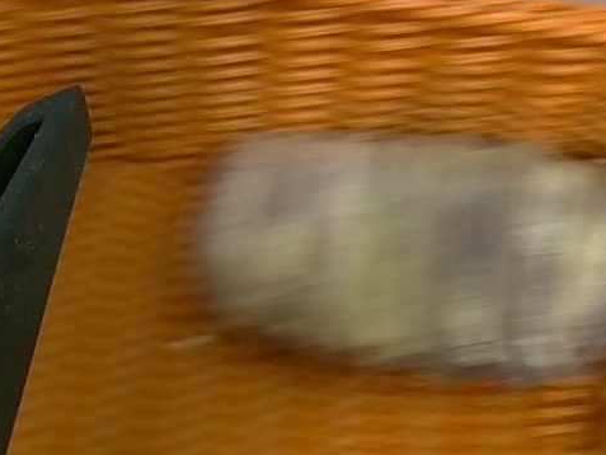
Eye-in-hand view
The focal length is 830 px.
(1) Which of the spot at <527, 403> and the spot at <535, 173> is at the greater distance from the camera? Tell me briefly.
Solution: the spot at <527, 403>
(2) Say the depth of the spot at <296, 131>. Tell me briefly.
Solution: 10.1 inches or so.
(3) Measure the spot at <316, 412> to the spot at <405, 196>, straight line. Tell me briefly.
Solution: Close to 3.1 inches.
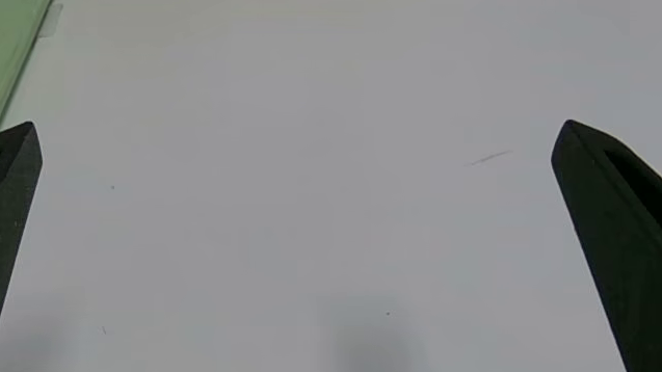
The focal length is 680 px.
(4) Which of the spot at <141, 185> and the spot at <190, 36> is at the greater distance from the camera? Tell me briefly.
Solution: the spot at <190, 36>
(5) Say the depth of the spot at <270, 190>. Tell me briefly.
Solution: 9.8 inches or so.
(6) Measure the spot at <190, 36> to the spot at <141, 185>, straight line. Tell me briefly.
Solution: Close to 4.2 inches.
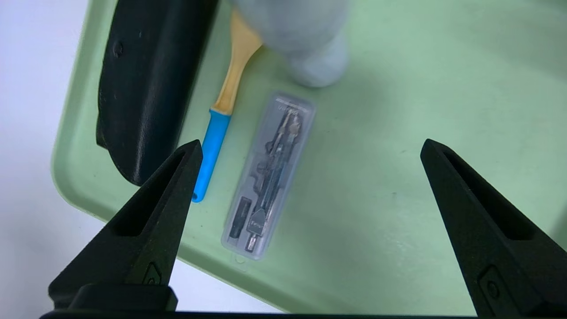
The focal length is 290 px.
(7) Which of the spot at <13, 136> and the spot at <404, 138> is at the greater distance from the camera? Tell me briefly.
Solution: the spot at <13, 136>
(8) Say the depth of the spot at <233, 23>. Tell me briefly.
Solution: 8.2 inches or so.
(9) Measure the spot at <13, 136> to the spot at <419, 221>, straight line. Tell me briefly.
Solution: Close to 13.9 inches.
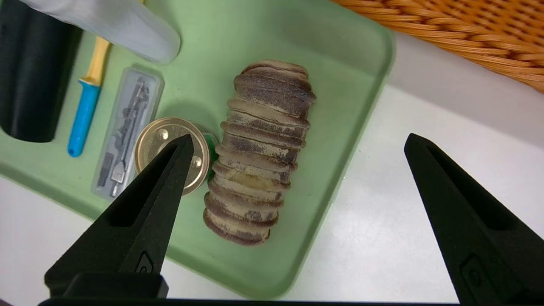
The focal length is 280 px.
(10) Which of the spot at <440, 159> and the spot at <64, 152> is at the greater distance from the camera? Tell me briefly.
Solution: the spot at <64, 152>
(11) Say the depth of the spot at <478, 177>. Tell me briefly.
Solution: 9.3 inches or so.
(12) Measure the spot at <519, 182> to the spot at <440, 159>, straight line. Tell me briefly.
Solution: Close to 7.6 inches.
